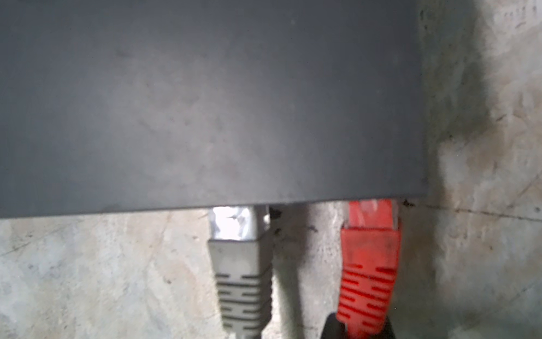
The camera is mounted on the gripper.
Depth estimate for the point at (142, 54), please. 3 inches.
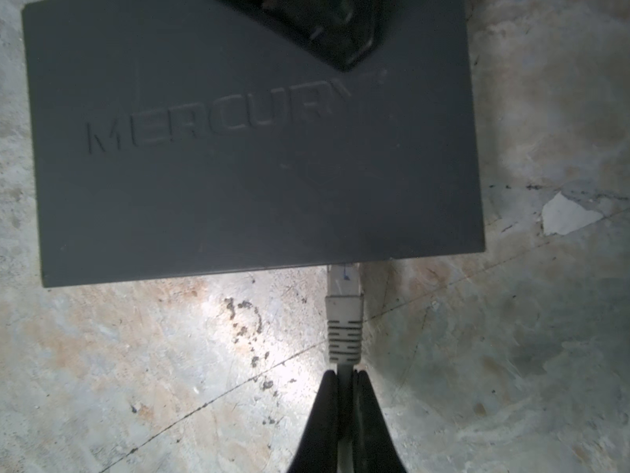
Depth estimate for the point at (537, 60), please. 4 inches.
